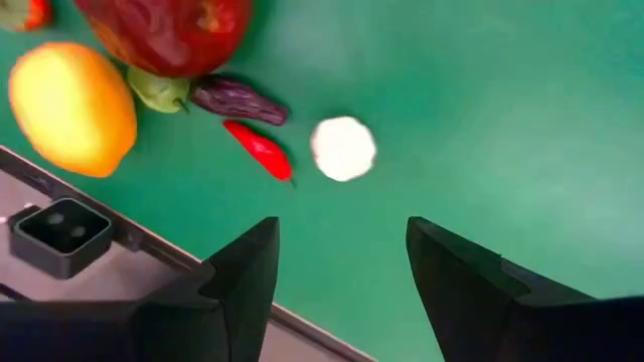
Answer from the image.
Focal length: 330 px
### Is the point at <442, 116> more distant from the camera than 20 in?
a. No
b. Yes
a

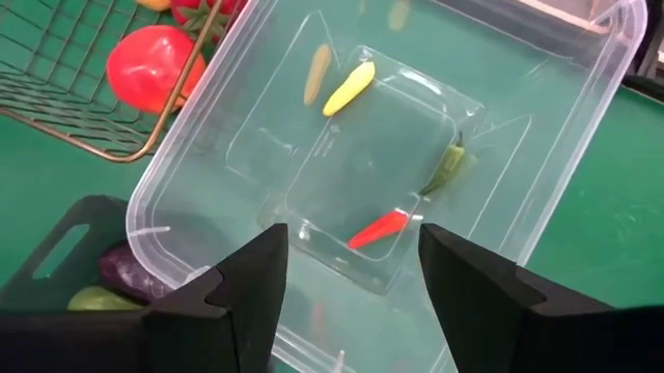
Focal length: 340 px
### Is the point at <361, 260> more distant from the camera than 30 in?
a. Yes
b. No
b

